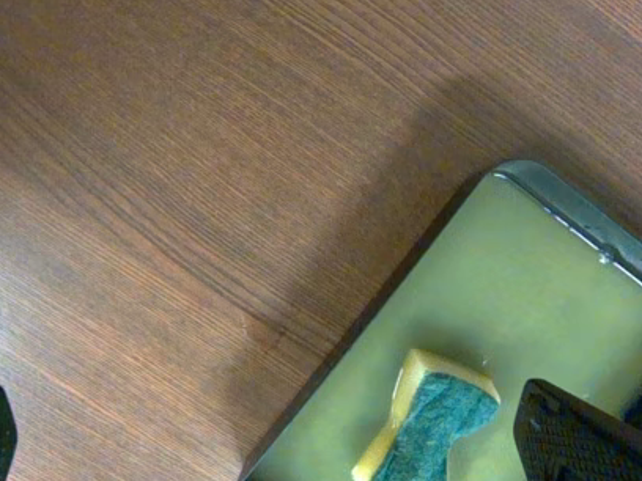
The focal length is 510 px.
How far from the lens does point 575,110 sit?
0.32 metres

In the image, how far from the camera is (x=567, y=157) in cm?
32.5

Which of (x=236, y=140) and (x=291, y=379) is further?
(x=291, y=379)

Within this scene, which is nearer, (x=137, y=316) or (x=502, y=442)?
(x=137, y=316)

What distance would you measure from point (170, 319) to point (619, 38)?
0.32 m

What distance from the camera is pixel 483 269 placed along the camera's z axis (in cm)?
32.5

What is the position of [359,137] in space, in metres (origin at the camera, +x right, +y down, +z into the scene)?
(0.022, -0.062, 0.311)

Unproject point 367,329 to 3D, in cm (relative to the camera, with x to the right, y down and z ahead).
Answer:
(2.8, 5.5, 32.3)

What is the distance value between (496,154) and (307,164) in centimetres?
11.5

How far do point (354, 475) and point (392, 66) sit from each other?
0.834 feet

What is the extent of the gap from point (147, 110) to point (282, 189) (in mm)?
94

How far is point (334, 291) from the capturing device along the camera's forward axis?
32.2cm

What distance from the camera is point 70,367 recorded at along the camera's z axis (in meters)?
0.31

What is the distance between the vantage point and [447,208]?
1.056 feet

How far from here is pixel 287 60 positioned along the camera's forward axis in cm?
30.1

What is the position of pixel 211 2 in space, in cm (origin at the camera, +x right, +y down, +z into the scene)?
(-6.5, -14.0, 29.2)

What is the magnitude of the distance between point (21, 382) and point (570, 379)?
351 mm

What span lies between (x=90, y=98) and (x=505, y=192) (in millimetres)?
256

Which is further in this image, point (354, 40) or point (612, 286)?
point (612, 286)

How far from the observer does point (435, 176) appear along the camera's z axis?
0.32 m

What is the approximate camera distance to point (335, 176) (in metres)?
0.31
